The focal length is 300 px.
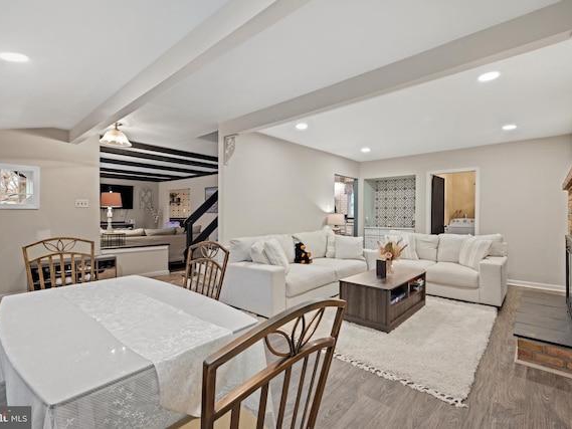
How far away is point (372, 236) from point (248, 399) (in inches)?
245

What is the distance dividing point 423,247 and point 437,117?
2.02 m

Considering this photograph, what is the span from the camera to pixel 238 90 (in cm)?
308

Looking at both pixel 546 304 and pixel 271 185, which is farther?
pixel 271 185

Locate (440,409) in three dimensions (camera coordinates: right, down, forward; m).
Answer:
(0.93, 1.17, 1.82)

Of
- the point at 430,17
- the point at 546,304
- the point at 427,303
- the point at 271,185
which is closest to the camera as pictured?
the point at 430,17

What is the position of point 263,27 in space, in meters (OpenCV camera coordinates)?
(-0.12, -0.99, 1.60)

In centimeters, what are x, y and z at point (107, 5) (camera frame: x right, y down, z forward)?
(-92, -108, 155)

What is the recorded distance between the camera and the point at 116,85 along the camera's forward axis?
8.59ft

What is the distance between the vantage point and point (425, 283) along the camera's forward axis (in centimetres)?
387

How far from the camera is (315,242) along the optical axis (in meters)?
4.81

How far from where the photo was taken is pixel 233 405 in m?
0.60

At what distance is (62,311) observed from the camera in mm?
1339

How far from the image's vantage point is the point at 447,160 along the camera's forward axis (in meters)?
5.85

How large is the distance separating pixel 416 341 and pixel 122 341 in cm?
253

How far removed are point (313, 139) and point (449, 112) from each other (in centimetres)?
205

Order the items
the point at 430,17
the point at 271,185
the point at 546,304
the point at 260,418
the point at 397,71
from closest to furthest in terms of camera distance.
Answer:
the point at 260,418 → the point at 430,17 → the point at 397,71 → the point at 546,304 → the point at 271,185

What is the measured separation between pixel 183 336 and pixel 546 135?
593 cm

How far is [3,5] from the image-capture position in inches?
57.7

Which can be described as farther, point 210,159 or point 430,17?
point 210,159

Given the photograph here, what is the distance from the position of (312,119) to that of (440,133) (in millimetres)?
2128

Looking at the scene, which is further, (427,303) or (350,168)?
(350,168)

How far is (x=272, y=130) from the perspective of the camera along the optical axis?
179 inches
